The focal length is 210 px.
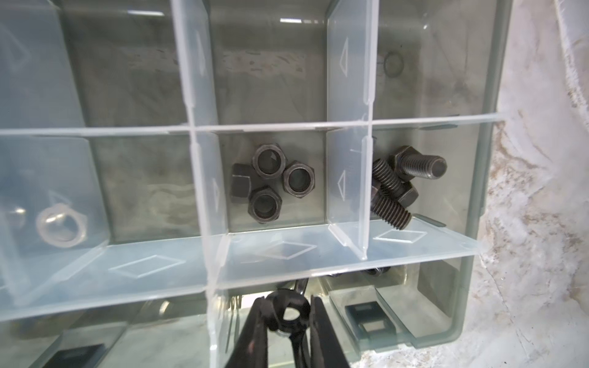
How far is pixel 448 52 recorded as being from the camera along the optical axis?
0.15 m

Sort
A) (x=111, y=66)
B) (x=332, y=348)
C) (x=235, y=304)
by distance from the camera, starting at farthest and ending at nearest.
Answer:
(x=235, y=304) > (x=111, y=66) > (x=332, y=348)

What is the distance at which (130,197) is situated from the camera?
13.1 centimetres

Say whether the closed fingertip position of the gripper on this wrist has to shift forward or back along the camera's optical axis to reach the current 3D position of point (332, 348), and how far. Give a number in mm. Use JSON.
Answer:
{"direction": "back", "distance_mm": 30}

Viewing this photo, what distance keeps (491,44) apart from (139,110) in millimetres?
194

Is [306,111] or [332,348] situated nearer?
[332,348]

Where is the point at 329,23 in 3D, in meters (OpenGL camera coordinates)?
(0.024, 0.096, -0.124)

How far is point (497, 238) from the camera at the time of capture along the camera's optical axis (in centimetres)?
18.8

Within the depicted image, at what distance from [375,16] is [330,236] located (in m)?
0.10

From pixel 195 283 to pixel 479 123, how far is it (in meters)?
0.16

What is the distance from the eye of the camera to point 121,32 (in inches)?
4.50

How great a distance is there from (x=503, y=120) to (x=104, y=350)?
322 millimetres

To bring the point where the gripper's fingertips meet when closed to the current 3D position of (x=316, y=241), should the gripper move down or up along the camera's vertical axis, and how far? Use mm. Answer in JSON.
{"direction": "up", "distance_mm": 24}

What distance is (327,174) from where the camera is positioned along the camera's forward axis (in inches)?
5.73

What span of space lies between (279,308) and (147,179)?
0.359ft

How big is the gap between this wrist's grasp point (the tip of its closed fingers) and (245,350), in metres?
0.03

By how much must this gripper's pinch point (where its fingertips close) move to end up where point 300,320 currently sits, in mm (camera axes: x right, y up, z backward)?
(5, -1, 3)

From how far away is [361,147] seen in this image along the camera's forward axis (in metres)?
0.10

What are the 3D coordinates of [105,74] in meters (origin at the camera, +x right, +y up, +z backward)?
(-0.105, 0.063, -0.117)

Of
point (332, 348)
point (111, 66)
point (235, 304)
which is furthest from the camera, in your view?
point (235, 304)

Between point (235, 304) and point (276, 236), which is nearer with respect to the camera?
point (276, 236)

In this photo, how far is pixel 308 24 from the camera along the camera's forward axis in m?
0.13

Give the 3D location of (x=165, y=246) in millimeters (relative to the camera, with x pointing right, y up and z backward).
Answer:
(-79, -31, -131)

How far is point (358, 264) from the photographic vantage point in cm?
9.9

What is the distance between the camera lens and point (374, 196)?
0.13 metres

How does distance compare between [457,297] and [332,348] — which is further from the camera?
[457,297]

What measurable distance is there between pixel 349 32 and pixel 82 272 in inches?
6.86
